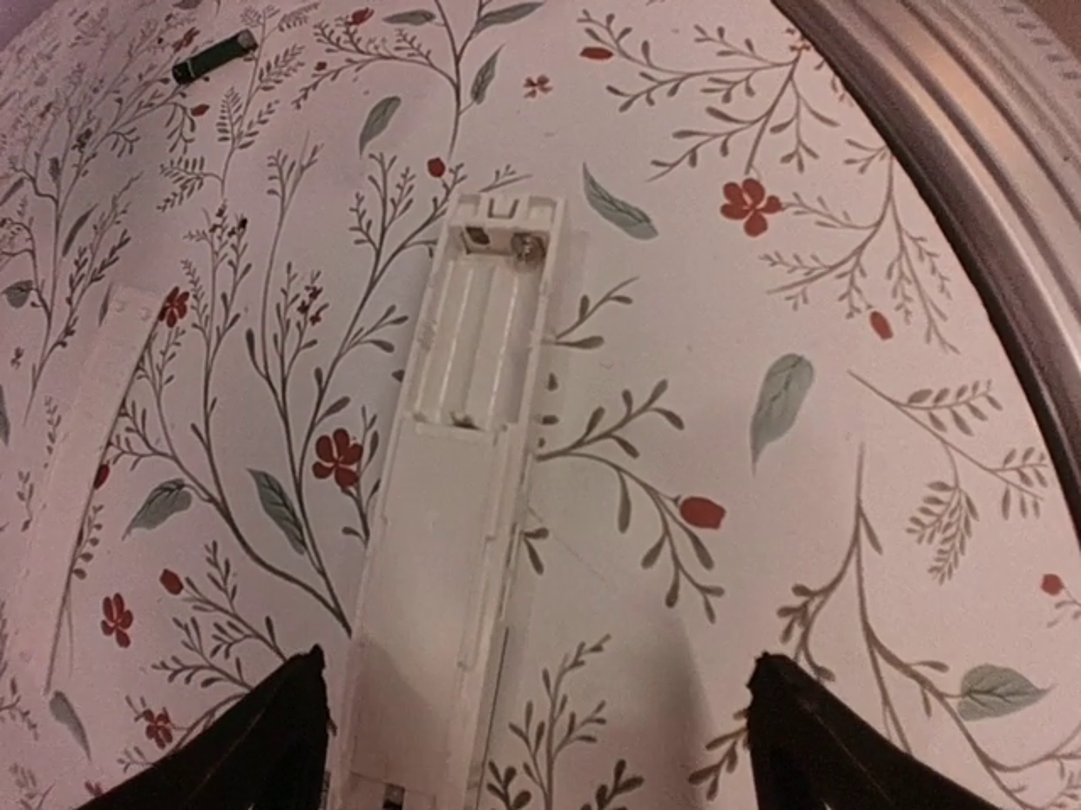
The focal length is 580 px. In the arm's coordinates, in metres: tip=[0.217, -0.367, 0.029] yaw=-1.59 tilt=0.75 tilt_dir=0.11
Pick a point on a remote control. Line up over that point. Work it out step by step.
Remote control: at (443, 559)
Going straight down, the gripper lands at: (554, 663)
Error right in the image ≈ -0.019 m
Error up in the image ≈ 0.024 m
Image right, in the arm's axes = (cos(yaw), sin(yaw)) = (cos(-1.59), sin(-1.59)) = (-0.019, -1.000)
Image up, in the arm's axes = (-sin(yaw), cos(yaw)) = (1.000, -0.019)
Move = error right * image right + error up * image up = -0.019 * (-0.019, -1.000) + 0.024 * (1.000, -0.019) = (0.024, 0.019) m
Target = tip + move = (0.217, -0.367) + (0.024, 0.019) = (0.241, -0.348) m
Length of the move = sqrt(0.024^2 + 0.019^2) = 0.031 m
Lined up before moving (within 0.02 m)? 0.031 >= 0.02, so no
